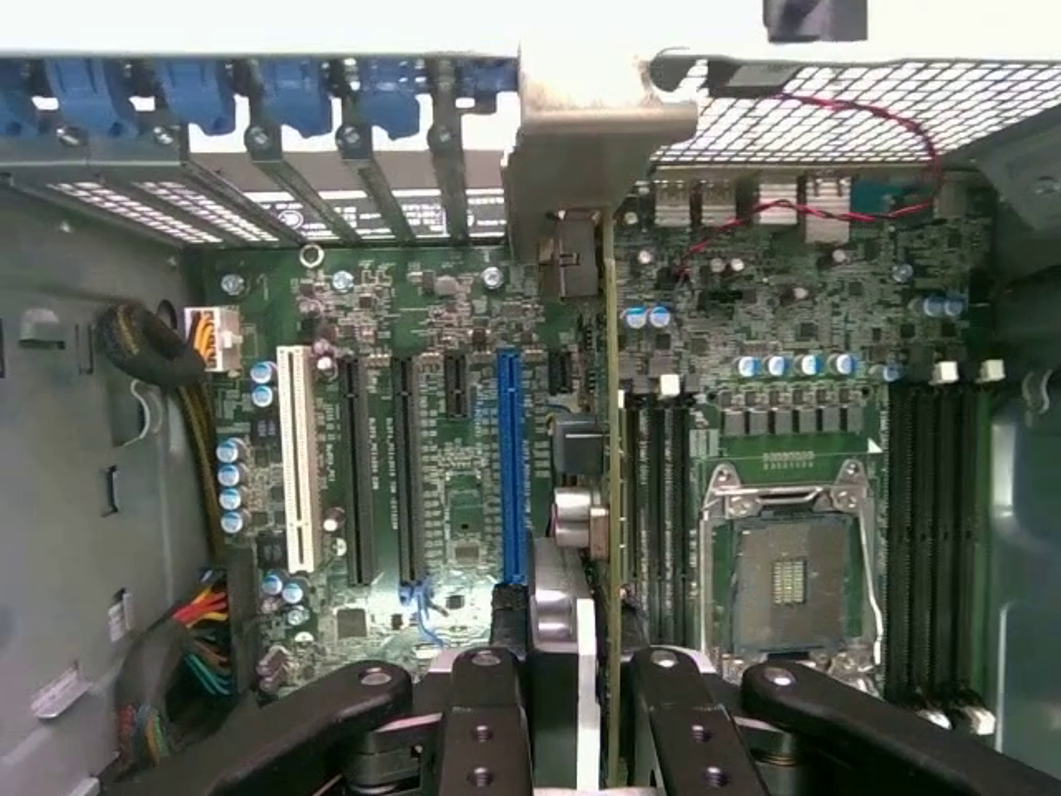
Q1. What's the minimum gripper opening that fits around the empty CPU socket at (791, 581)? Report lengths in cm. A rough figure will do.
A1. The width across the empty CPU socket at (791, 581) works out to 5 cm.

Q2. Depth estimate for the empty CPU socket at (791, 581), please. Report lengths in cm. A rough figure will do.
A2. From where the picture was taken, the empty CPU socket at (791, 581) is about 27 cm away.

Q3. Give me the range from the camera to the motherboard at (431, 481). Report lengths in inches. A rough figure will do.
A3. The distance between the lens and the motherboard at (431, 481) is 10 in.

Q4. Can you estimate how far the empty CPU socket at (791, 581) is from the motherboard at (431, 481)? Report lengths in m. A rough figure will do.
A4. A string stretched from the motherboard at (431, 481) to the empty CPU socket at (791, 581) would measure 0.16 m.

